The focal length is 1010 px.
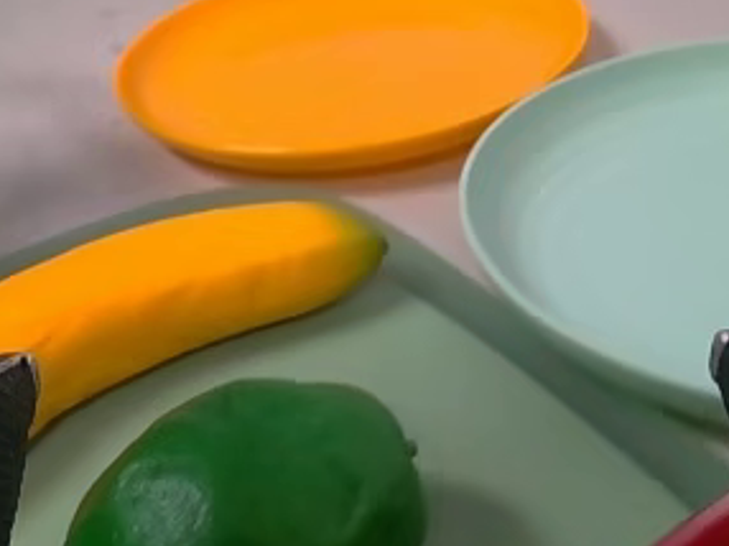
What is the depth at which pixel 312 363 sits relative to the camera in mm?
275

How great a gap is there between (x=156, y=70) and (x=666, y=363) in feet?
0.939

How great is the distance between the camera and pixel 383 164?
358 mm

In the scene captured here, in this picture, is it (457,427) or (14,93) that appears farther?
(14,93)

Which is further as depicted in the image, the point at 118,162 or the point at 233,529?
the point at 118,162

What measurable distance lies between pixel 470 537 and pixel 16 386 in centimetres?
14.5

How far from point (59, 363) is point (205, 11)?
11.17 inches

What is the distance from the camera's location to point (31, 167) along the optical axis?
0.411 meters

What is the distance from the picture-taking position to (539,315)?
0.826 feet

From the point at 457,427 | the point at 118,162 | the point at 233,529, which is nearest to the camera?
the point at 233,529

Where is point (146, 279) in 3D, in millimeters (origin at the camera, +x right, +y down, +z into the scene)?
(-59, 2, 269)

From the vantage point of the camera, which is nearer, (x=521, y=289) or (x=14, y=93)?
(x=521, y=289)

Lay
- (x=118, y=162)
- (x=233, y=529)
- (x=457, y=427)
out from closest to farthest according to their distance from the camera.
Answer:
1. (x=233, y=529)
2. (x=457, y=427)
3. (x=118, y=162)

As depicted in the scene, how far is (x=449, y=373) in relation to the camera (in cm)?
26.4

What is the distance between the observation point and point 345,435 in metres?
0.198

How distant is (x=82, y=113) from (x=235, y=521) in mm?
308

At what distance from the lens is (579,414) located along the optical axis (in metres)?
0.246

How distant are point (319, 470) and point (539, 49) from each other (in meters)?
0.261

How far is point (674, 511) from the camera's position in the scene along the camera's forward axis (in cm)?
21.8

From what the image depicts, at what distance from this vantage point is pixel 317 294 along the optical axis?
0.946ft

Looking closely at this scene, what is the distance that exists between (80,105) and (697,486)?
333 mm

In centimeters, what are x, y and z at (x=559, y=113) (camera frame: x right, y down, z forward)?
(6.5, -5.4, 34.9)

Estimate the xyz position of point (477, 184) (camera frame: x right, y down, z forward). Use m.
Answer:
(0.034, -0.026, 0.309)
